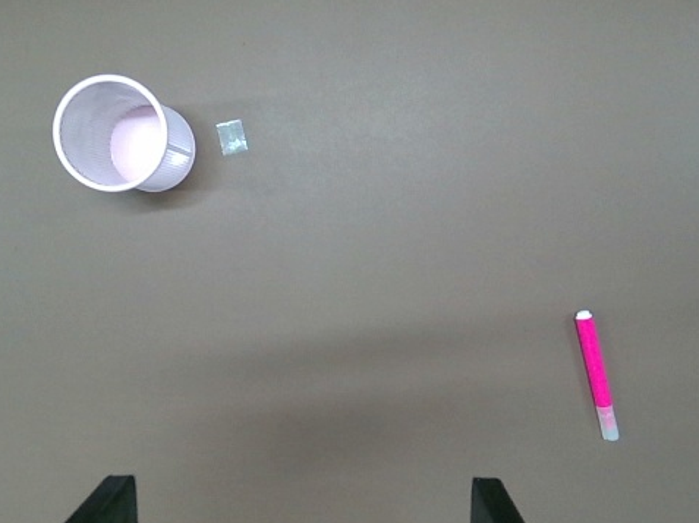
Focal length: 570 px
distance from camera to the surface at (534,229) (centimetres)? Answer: 54.9
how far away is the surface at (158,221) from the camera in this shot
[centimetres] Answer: 53.9
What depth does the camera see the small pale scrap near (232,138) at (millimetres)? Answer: 532
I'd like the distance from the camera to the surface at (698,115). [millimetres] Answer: 540
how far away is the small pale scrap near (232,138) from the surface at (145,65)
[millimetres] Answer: 103
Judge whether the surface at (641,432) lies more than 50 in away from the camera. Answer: no
